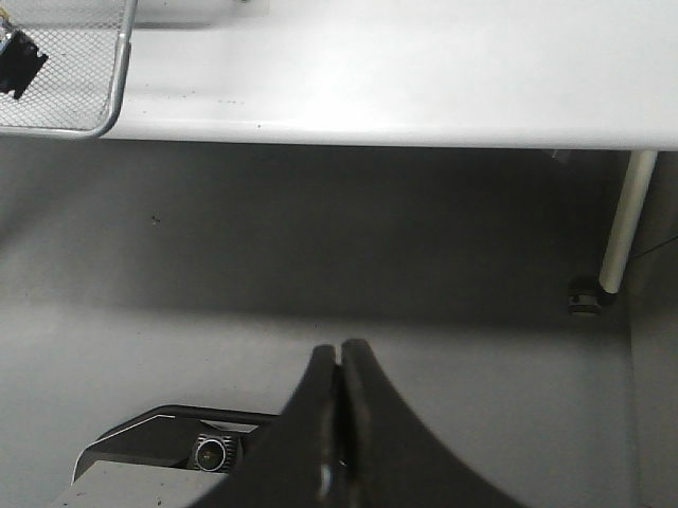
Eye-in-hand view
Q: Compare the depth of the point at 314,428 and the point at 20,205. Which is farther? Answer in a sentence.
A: Comparing the point at 314,428 with the point at 20,205, the object at greater depth is the point at 20,205.
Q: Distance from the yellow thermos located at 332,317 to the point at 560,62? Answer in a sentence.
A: This photo doesn't show any yellow thermos.
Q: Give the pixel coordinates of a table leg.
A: 623,218
